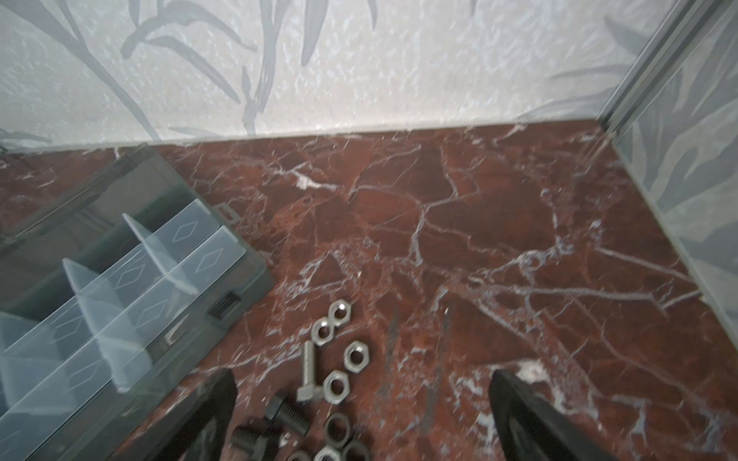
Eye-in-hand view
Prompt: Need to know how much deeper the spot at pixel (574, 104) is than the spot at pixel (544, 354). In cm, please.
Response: around 16.1 cm

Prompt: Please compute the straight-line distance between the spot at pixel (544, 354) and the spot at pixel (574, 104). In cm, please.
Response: around 37.5 cm

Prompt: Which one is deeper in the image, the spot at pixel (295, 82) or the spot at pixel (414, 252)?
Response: the spot at pixel (295, 82)

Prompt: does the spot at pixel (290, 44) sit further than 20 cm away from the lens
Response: yes

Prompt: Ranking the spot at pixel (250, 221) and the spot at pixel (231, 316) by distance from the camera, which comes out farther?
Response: the spot at pixel (250, 221)

